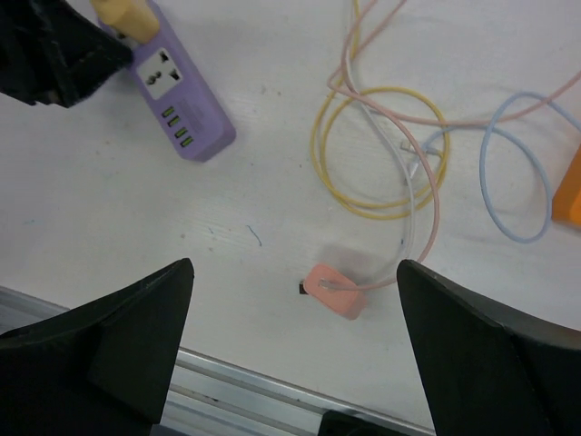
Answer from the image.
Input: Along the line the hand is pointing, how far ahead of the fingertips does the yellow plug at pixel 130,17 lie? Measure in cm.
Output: 21.5 cm
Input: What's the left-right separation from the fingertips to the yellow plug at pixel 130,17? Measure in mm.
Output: left 129 mm
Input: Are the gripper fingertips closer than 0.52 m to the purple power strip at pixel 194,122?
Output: yes
